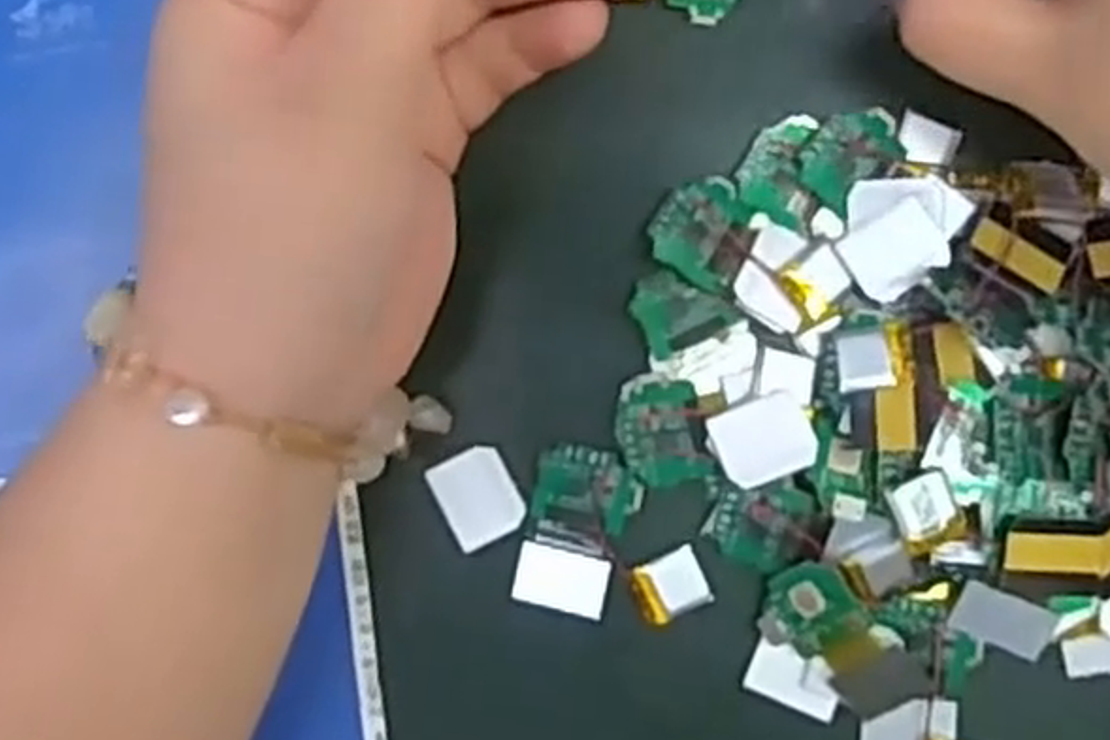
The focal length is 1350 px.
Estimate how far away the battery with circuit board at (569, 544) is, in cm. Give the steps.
Edge pixels: (600, 449), (556, 614)
Actual size ≈ 4.0 cm
Size in pixels = sqrt((600 - 556)^2 + (614 - 449)^2) = 171 px
Depth = focal length * actual size / size in pixels = 1350 * 4.0 / 171 = 31.6 cm
